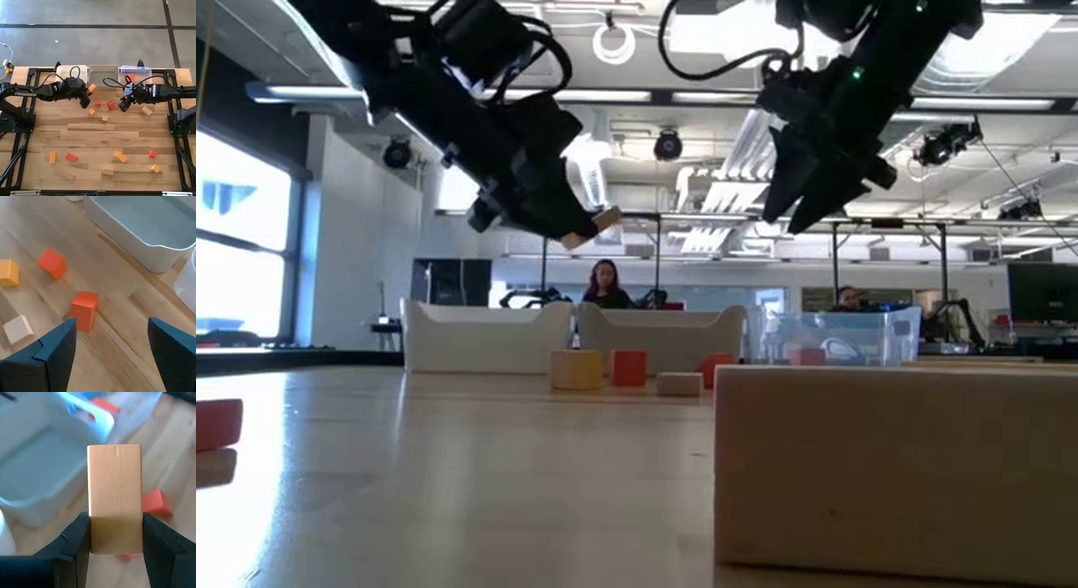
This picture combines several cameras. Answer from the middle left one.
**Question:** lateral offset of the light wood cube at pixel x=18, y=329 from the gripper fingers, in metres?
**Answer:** 0.121 metres left

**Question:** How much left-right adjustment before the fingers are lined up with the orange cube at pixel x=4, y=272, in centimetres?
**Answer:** 14.5 centimetres left

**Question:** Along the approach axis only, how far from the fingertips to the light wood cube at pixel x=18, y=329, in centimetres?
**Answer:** 11.5 centimetres

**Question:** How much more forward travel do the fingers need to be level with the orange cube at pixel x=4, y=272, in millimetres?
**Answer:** 151 millimetres

